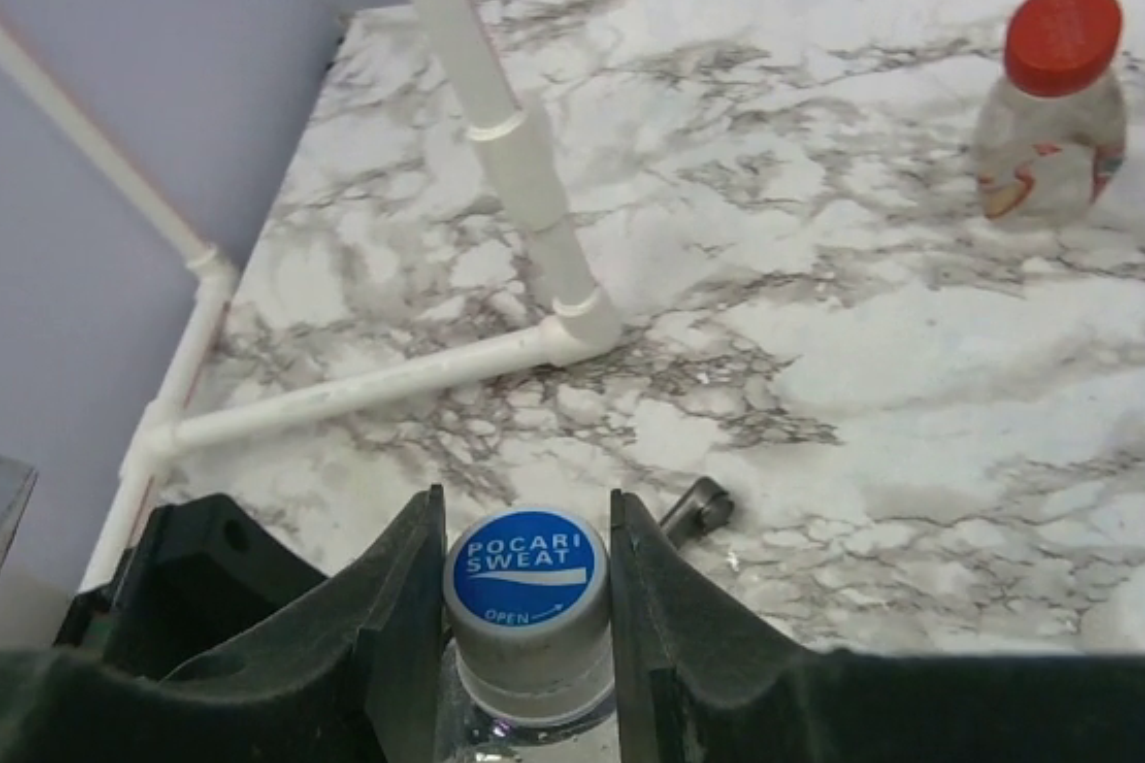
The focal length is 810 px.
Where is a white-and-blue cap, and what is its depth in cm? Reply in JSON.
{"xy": [527, 570], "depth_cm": 13.9}
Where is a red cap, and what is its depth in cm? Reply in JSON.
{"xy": [1063, 34], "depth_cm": 30.8}
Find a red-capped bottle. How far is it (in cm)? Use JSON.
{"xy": [1049, 137], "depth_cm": 37.7}
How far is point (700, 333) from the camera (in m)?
0.504
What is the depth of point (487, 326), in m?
0.585
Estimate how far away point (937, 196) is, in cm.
46.3
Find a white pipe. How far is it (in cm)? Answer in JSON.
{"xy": [174, 234], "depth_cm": 70.1}
